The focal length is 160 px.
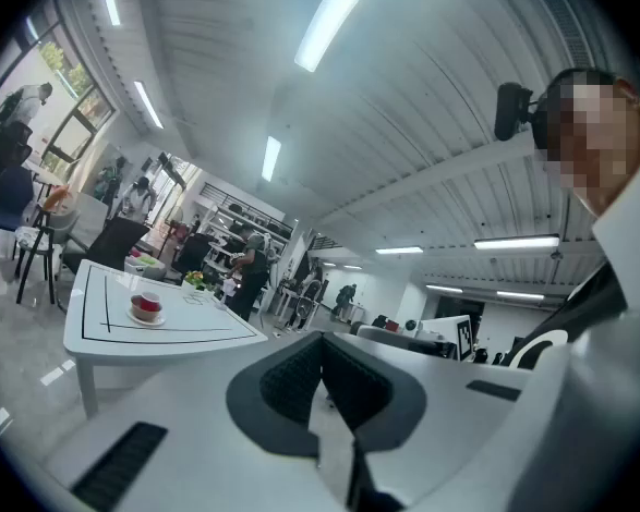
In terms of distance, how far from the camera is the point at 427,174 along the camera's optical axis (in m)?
1.65

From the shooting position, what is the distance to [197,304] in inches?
29.46

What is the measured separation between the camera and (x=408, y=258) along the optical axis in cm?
443.7

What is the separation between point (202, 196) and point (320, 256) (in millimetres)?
4713

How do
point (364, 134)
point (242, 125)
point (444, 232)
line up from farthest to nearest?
point (444, 232), point (242, 125), point (364, 134)

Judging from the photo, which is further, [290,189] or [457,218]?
[290,189]

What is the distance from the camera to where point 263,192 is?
4.05 meters

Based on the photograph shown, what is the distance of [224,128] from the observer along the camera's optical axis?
2.14 meters

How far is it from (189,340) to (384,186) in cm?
274.1

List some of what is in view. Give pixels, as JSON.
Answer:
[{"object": "cup", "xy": [144, 302]}]

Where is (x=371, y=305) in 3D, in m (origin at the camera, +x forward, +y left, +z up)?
(5.274, -1.715, -1.665)

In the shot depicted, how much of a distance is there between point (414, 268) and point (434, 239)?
85.58 inches

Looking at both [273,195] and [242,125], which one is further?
[273,195]

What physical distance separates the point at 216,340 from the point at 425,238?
378.1 cm

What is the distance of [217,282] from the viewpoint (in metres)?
2.46

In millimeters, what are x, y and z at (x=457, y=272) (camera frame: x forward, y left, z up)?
(3917, -3920, -489)

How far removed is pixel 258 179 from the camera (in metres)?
3.53

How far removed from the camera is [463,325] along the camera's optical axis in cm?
17.5
